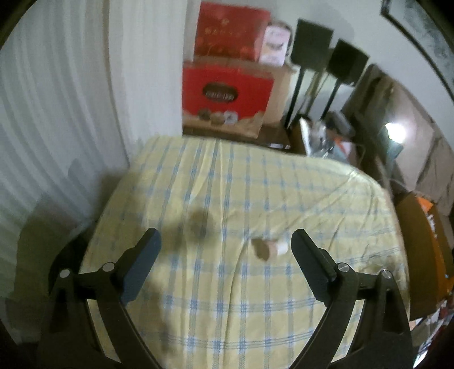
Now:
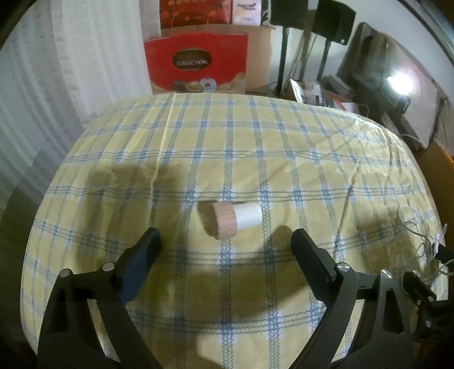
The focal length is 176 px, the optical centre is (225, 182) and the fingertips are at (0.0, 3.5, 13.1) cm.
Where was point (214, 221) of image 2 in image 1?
[263, 250]
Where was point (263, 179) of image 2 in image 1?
[287, 226]
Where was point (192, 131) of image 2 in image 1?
[240, 185]
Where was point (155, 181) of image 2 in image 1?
[222, 223]
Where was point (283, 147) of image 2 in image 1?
[298, 203]
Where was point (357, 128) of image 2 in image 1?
[348, 185]
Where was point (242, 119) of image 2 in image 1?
[273, 177]
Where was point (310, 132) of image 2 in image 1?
[316, 191]
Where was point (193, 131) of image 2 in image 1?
[241, 185]
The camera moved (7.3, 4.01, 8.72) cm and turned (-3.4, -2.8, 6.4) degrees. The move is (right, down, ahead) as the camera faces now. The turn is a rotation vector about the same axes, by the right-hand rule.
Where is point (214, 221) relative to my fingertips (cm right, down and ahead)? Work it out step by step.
Match in image 1: (263, 250)
Lens distortion: too large to triangulate
Depth ≈ 12.3 cm
Right of the camera = (x - centre x) * depth / focal length = (214 - 225) * 12.3 / 176 = -0.8 cm
Down from the camera = (y - centre y) * depth / focal length = (221 - 182) * 12.3 / 176 = 2.7 cm
Offset = (right, down, depth) - fingertips = (-0.8, 2.7, 12.3) - (0.0, 3.5, 13.1) = (-0.8, -0.8, -0.8) cm
Between the fingers? yes
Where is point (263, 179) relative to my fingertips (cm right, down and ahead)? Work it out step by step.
Match in image 1: (287, 226)
Lens distortion: too large to triangulate
Depth ≈ 14.5 cm
Right of the camera = (x - centre x) * depth / focal length = (263 - 225) * 14.5 / 176 = 3.1 cm
Down from the camera = (y - centre y) * depth / focal length = (179 - 182) * 14.5 / 176 = -0.2 cm
Offset = (right, down, depth) - fingertips = (3.1, -0.2, 14.5) - (0.0, 3.5, 13.1) = (3.1, -3.7, 1.4) cm
Between the fingers? no
